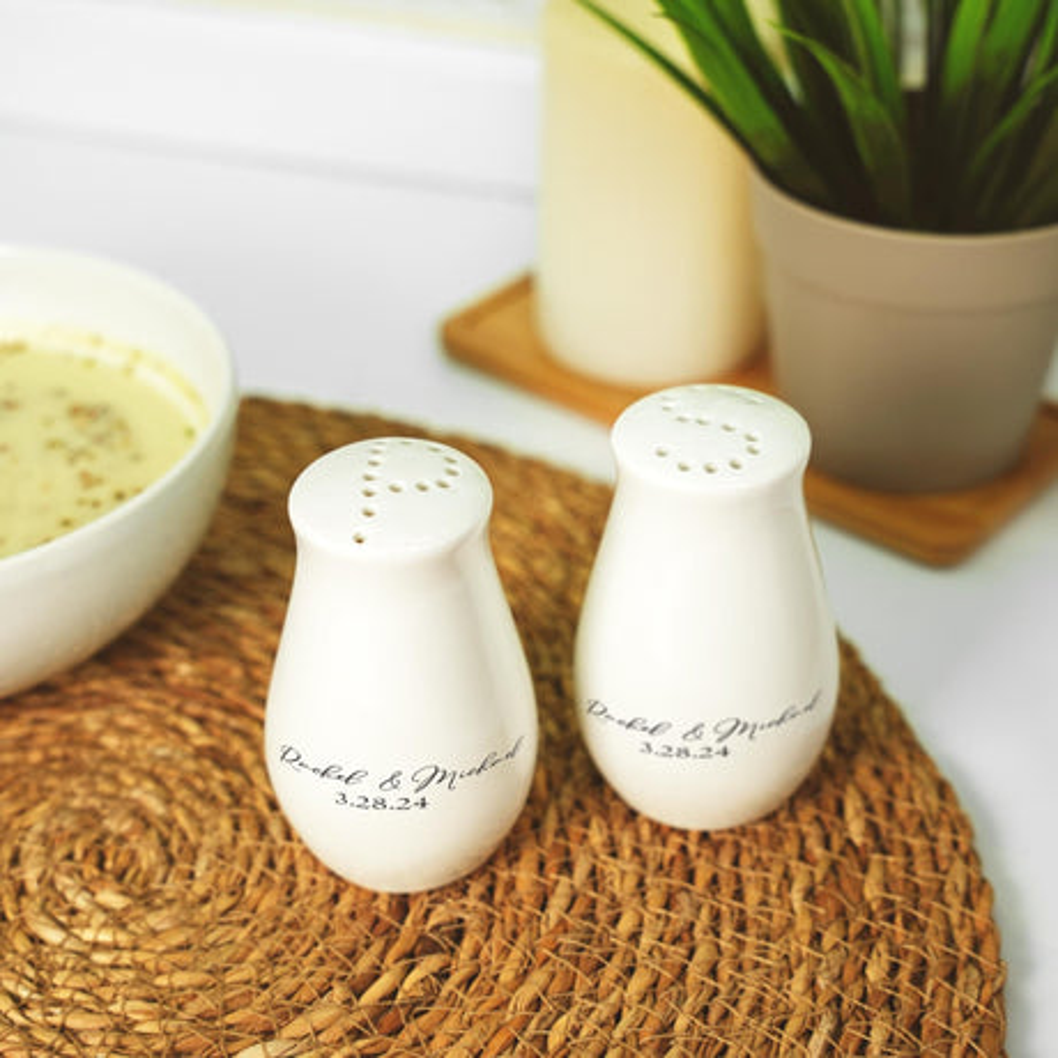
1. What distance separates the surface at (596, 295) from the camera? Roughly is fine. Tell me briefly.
Close to 0.62 meters.
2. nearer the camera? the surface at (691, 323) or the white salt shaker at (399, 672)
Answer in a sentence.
That's the white salt shaker at (399, 672).
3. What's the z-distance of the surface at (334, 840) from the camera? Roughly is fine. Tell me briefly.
Roughly 0.45 meters.
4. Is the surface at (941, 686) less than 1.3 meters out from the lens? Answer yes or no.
yes
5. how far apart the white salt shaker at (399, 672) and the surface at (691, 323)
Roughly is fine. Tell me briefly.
About 0.22 meters apart.
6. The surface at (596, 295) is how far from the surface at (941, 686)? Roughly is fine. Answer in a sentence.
My estimate is 0.15 meters.
